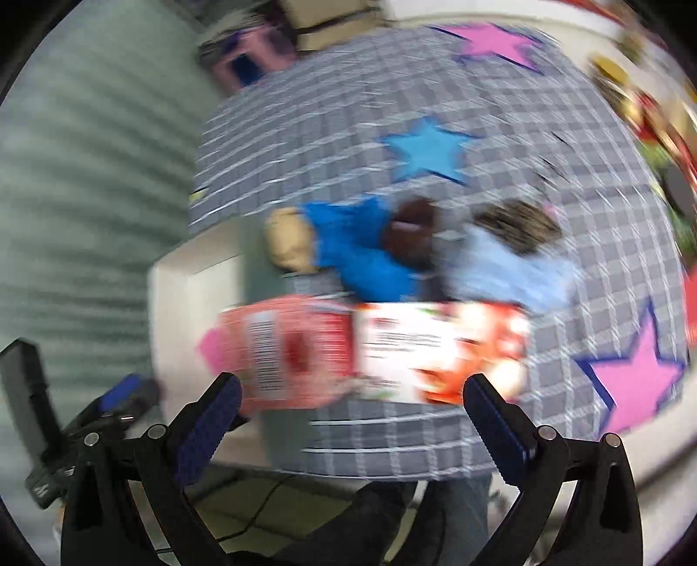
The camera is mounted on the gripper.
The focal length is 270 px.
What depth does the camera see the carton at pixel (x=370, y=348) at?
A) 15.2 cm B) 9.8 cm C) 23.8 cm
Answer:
C) 23.8 cm
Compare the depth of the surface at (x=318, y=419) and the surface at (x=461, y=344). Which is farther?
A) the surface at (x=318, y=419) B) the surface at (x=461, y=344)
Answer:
A) the surface at (x=318, y=419)
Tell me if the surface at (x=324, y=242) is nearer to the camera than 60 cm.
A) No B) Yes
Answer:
B) Yes
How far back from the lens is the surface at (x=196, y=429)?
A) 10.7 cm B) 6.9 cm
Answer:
B) 6.9 cm
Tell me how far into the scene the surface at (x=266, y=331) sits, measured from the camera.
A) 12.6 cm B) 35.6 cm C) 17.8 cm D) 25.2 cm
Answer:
C) 17.8 cm
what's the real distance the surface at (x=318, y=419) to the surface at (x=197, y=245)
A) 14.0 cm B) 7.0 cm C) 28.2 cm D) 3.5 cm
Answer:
C) 28.2 cm
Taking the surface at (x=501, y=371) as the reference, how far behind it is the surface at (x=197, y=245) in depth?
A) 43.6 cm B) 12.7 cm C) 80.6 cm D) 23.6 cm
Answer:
B) 12.7 cm
